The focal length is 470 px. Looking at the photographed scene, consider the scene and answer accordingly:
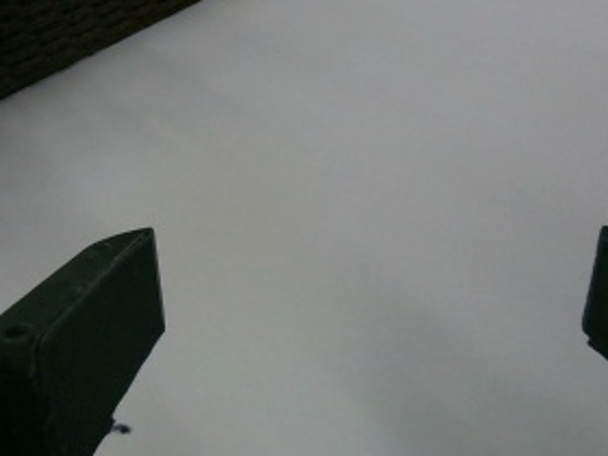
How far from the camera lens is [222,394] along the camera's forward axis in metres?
0.182

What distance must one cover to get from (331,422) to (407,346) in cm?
4.0

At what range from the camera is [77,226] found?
0.869 ft

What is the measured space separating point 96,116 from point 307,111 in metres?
0.157

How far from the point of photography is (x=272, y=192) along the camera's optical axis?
25.0 cm

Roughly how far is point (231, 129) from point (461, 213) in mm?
153

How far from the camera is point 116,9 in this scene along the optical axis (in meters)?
0.403

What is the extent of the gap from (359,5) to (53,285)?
362 mm

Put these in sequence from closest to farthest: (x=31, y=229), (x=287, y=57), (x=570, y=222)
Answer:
(x=570, y=222), (x=31, y=229), (x=287, y=57)

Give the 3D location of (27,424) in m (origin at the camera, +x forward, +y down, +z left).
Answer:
(0.063, 0.025, 0.035)

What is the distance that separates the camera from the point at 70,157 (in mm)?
312

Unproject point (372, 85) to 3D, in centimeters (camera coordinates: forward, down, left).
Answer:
(29.5, -9.0, -4.4)

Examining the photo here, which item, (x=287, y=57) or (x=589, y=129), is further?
(x=287, y=57)

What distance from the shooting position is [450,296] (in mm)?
189

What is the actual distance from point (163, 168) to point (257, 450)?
0.574ft

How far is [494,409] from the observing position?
0.518ft

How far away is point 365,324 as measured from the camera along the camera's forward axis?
189mm

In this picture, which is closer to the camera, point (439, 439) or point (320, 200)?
point (439, 439)

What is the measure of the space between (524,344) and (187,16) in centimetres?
39.3

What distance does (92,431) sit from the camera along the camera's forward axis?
7.3 centimetres

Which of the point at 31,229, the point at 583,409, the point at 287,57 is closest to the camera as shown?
the point at 583,409

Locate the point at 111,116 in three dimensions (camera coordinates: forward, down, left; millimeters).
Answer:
(336, -79, 134)
